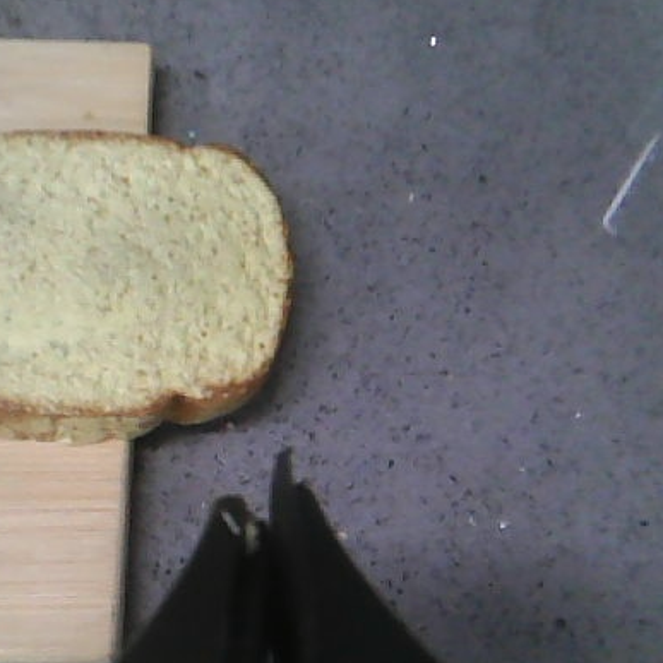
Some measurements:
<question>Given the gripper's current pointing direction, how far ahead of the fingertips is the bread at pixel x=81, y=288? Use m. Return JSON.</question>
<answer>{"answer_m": 0.162}</answer>
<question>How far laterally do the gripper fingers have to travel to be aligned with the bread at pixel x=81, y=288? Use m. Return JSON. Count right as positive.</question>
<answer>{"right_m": -0.059}</answer>
